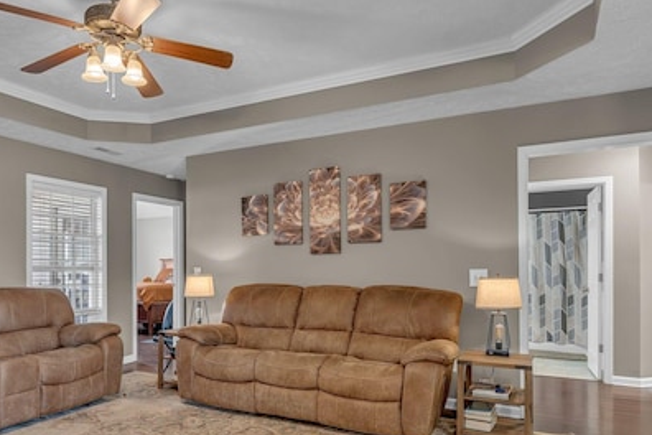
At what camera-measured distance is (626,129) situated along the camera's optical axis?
12.9ft

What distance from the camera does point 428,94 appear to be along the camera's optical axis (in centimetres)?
400

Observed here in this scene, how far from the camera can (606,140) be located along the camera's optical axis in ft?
13.0

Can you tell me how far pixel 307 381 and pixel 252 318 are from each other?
1185mm

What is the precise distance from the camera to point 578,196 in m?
7.21

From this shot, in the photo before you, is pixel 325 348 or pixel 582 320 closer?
pixel 325 348

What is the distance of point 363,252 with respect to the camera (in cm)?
474

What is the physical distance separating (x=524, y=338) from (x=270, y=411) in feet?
7.04

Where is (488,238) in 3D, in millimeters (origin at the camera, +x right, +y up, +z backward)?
(1355, -195, -4275)

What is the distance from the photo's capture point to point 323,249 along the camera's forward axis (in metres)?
4.88

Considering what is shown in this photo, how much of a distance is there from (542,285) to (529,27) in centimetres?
492

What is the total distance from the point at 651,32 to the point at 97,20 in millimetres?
3025

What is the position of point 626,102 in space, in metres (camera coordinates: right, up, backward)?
(2.21, 0.82, -3.96)

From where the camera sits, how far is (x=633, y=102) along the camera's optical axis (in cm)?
394

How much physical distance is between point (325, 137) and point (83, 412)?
338 centimetres

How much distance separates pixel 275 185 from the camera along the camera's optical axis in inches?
205

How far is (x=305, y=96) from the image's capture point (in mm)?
4416

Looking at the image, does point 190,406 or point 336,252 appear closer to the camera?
point 190,406

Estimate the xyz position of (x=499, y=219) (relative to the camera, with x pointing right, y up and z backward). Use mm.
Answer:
(1435, -43, -4251)

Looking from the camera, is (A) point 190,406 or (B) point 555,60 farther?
(A) point 190,406

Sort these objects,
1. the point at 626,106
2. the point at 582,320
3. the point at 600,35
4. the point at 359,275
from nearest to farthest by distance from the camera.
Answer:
the point at 600,35, the point at 626,106, the point at 359,275, the point at 582,320

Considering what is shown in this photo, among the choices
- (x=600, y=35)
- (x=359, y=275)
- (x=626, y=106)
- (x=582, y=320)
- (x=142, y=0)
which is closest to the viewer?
(x=142, y=0)

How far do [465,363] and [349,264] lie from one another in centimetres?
165
